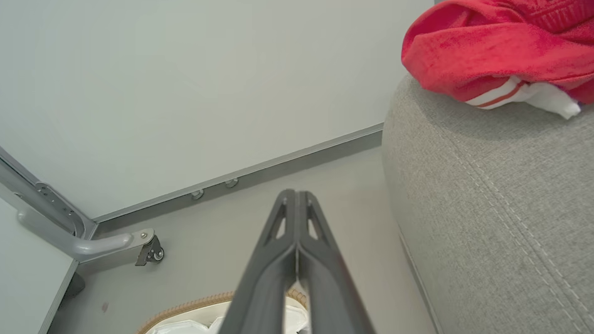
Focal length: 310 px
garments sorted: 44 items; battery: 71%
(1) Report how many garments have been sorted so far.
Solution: 44 items
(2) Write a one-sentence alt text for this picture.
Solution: A gripper points down at a pale floor beside a grey upholstered seat with red fabric on top.
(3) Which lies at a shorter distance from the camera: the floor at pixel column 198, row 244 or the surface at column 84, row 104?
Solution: the surface at column 84, row 104
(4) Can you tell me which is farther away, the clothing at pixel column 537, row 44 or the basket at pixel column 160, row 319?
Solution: It would be the basket.
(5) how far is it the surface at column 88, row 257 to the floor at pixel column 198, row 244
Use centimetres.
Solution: My estimate is 26.5 centimeters.
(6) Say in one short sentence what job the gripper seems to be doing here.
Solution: It seems to be tidying up clothes, perhaps into a basket.
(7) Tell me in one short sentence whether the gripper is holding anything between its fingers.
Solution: No, the gripper's fingers are closed with nothing held between them.
